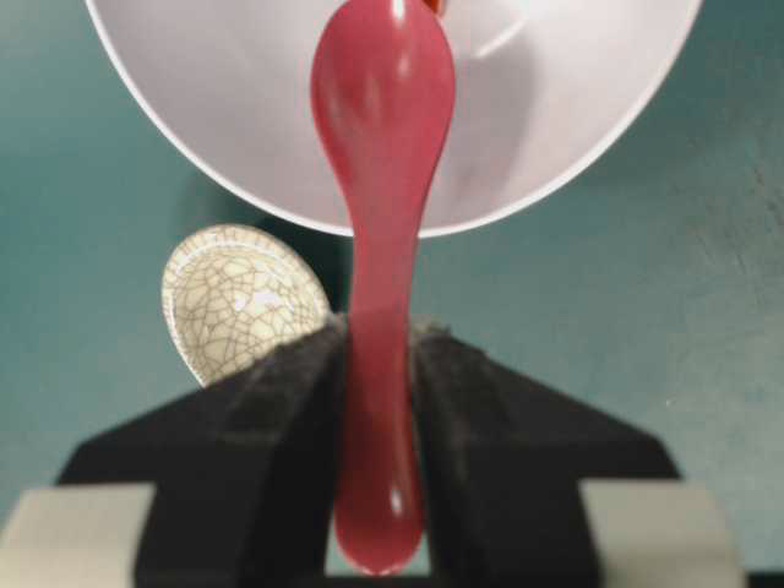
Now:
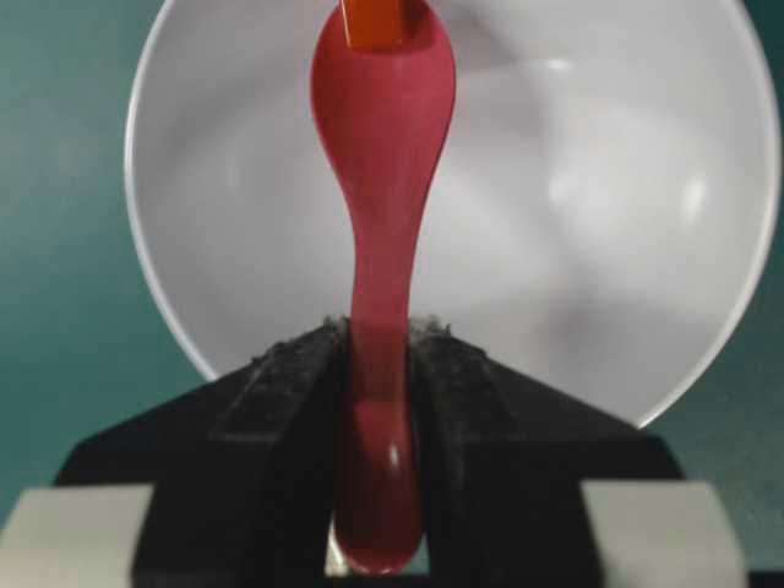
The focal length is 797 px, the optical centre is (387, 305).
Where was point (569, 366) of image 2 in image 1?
[528, 120]
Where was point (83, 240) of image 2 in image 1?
[57, 24]
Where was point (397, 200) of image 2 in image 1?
moved
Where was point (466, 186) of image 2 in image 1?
out of view
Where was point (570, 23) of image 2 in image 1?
out of view
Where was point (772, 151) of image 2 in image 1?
out of view
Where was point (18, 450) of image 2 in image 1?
[32, 234]
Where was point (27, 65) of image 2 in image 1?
out of view
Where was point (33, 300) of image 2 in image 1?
[19, 89]
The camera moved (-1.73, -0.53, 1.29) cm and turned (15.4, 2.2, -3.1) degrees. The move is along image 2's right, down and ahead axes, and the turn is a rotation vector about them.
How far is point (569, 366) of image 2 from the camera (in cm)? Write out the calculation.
Same point in image 1: (528, 120)
Lens distortion: small
Corrected for the turn = (528, 120) rotated by (-15.4, -2.2, 3.1) degrees = (497, 345)
Shift in x = 497 - 569 = -72 px
Pixels from centre = 497 - 387 = 110 px
Depth = (focal length * move right - pixels from centre * move ahead) / shift = (797 * (-1.73) - 110 * 1.29) / (-72) = (-1378.81 - 141.9) / (-72) = -1520.71 / (-72) = 21.1 cm
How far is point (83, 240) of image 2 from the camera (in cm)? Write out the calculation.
Same point in image 1: (57, 24)
Lens distortion: small
Corrected for the turn = (57, 24) rotated by (-15.4, -2.2, 3.1) degrees = (50, 229)
Shift in x = 50 - 83 = -33 px
Pixels from centre = 50 - 387 = -337 px
Depth = (focal length * move right - pixels from centre * move ahead) / shift = (797 * (-1.73) - (-337) * 1.29) / (-33) = (-1378.81 - (-434.73)) / (-33) = -944.08 / (-33) = 28.6 cm
